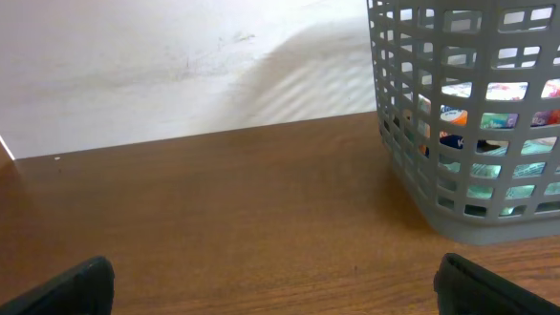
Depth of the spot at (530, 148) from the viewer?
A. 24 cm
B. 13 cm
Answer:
A. 24 cm
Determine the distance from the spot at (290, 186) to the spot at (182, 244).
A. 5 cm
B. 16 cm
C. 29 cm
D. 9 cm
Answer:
B. 16 cm
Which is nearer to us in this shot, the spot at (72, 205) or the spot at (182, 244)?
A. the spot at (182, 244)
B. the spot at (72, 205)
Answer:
A. the spot at (182, 244)
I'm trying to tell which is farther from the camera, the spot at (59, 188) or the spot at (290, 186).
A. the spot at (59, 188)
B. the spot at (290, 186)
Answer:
A. the spot at (59, 188)
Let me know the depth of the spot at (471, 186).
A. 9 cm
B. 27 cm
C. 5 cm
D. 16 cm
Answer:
B. 27 cm
